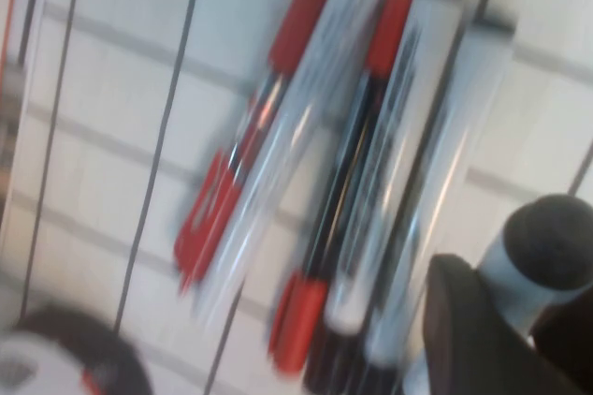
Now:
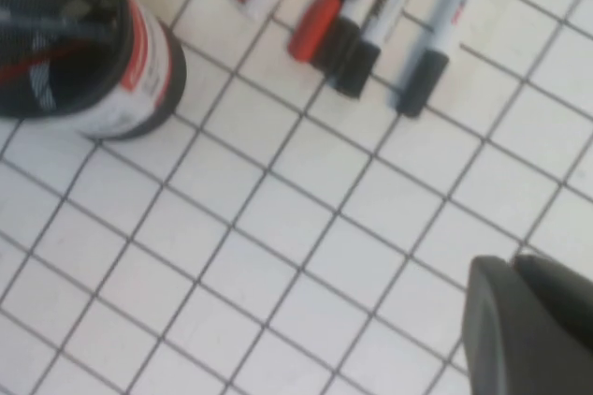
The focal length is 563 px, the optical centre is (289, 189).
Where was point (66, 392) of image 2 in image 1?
out of view
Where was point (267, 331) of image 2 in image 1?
out of view
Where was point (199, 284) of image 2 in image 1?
out of view
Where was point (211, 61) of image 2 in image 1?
[179, 367]
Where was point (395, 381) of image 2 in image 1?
out of view
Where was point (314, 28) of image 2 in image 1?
[299, 336]
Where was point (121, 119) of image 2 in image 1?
out of view
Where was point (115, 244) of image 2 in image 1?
out of view
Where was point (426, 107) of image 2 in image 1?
out of view
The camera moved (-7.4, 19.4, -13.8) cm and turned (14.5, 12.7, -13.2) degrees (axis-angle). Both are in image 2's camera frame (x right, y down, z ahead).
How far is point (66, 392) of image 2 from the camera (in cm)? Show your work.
In image 1: out of view, so can't triangulate
Depth by eye ≈ 33.9 cm
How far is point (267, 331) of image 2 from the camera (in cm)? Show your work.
In image 1: out of view, so can't triangulate
Depth by eye ≈ 32.8 cm
